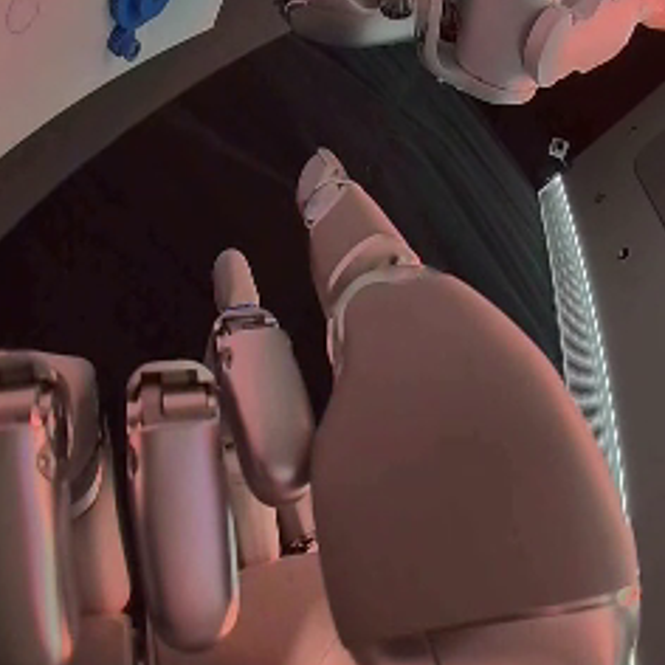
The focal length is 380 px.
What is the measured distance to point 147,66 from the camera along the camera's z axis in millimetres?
336

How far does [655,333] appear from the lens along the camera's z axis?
1435 mm

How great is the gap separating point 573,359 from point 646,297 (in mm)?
484

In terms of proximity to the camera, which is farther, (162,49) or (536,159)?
(536,159)

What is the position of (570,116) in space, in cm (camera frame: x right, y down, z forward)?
(182.2, -132.5, 239.9)

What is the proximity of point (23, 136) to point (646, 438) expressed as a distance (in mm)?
1953

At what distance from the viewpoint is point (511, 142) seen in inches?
103.20

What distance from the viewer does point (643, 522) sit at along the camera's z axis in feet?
3.67

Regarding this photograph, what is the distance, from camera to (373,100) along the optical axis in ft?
4.74

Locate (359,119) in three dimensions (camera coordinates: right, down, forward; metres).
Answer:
(0.096, -0.621, 1.303)

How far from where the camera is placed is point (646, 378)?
1389 millimetres

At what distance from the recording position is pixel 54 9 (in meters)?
0.17

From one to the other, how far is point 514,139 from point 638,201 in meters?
1.06

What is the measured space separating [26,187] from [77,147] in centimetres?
6.4

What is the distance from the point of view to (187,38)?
349mm

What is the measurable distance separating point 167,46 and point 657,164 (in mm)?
2709

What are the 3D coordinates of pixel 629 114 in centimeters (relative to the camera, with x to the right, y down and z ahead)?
(227.2, -134.0, 219.5)

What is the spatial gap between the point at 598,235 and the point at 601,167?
0.58 metres

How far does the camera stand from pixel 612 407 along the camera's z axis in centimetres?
149.6
